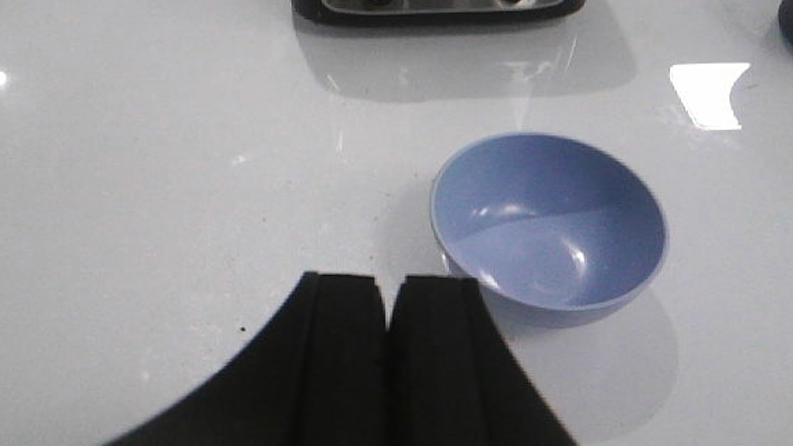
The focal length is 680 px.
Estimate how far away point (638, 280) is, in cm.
36.4
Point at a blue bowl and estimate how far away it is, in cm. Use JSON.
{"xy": [545, 218], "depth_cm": 44.8}
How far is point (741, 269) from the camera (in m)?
0.430
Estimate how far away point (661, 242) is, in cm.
37.5
